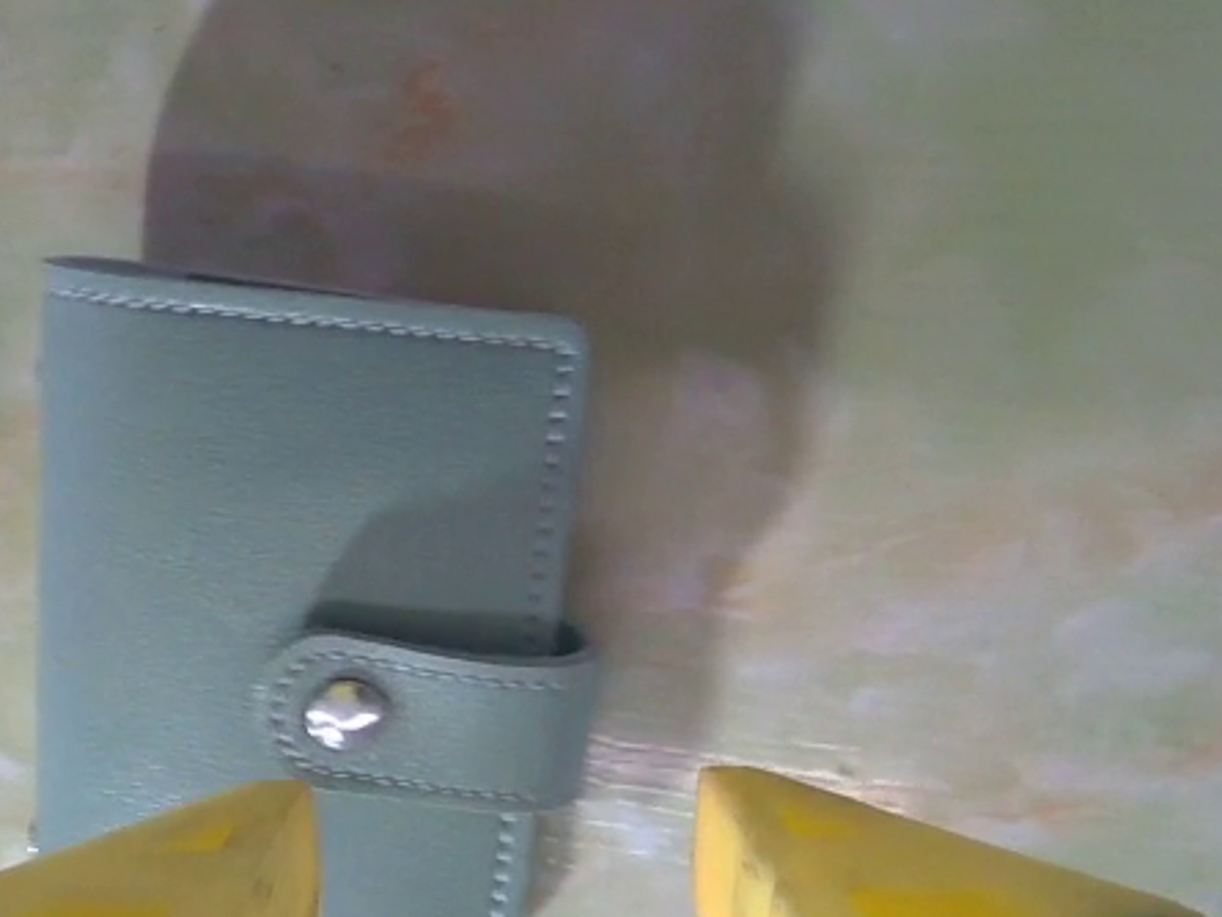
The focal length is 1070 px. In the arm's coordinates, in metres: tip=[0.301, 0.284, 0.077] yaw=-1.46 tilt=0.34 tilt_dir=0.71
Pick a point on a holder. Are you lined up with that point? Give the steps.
Holder: at (300, 544)
Where the gripper would land: (573, 633)
Gap right in the image ~ -0.034 m
Gap up in the image ~ 0.013 m
Image right, in the arm's axes = (cos(yaw), sin(yaw)) = (cos(-1.46), sin(-1.46)) = (0.111, -0.994)
Image up, in the arm's axes = (-sin(yaw), cos(yaw)) = (0.994, 0.111)
Move = gap right * image right + gap up * image up = -0.034 * (0.111, -0.994) + 0.013 * (0.994, 0.111) = (0.009, 0.035) m
Goal = tip + move = (0.301, 0.284) + (0.009, 0.035) = (0.310, 0.319) m
Distance to move = sqrt(0.009**2 + 0.035**2) = 0.036 m
Lined up (within 0.02 m)? 0.036 >= 0.02, so no
